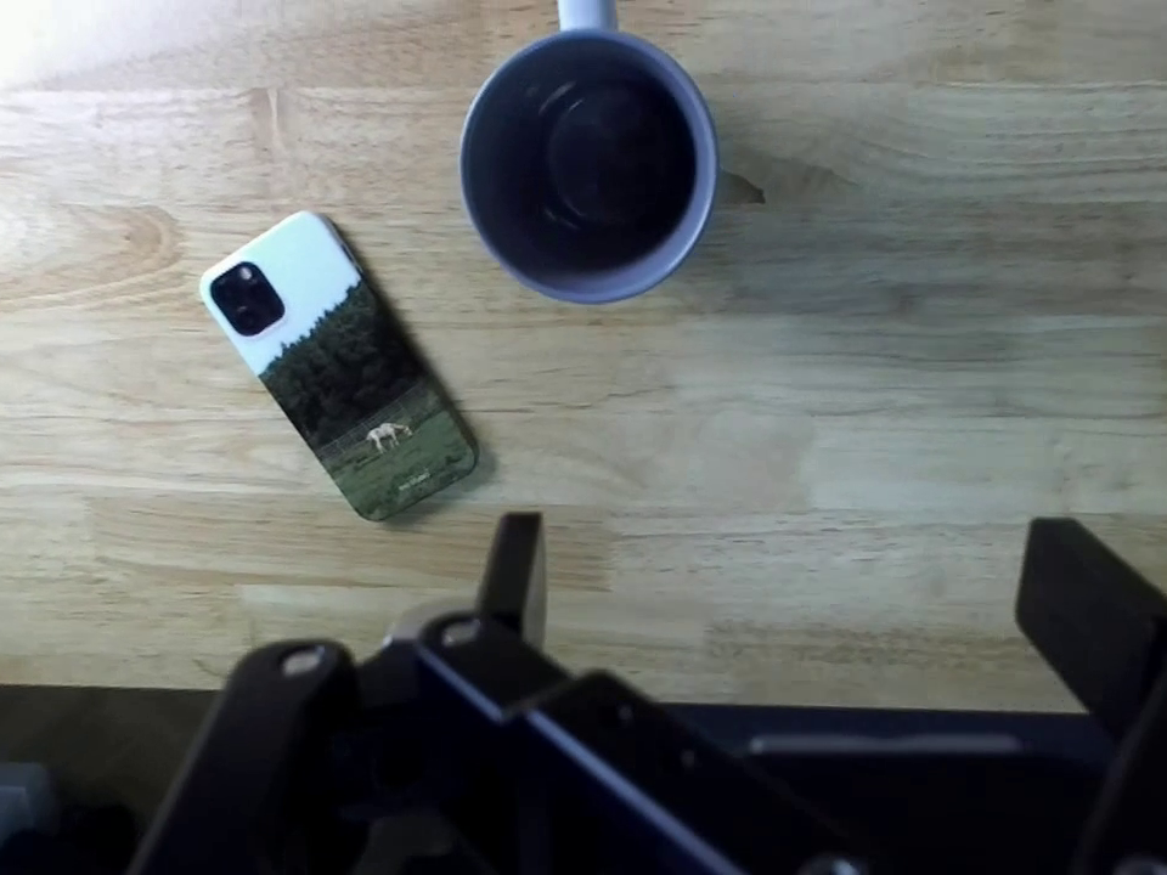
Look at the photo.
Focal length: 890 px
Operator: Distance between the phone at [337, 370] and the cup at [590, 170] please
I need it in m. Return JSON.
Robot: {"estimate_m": 0.157}
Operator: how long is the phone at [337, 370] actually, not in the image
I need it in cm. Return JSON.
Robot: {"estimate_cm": 15.0}
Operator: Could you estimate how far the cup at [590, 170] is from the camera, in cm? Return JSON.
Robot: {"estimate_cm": 39.9}
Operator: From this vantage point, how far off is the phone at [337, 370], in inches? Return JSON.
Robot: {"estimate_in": 17.3}
